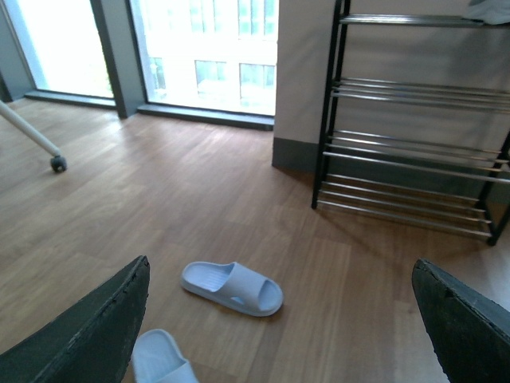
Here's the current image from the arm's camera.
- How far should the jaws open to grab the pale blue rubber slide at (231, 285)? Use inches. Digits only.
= 3.6
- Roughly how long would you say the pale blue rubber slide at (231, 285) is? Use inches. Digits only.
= 9.6
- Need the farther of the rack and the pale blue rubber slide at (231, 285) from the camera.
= rack
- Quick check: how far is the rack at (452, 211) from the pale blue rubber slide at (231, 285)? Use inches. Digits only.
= 29.3
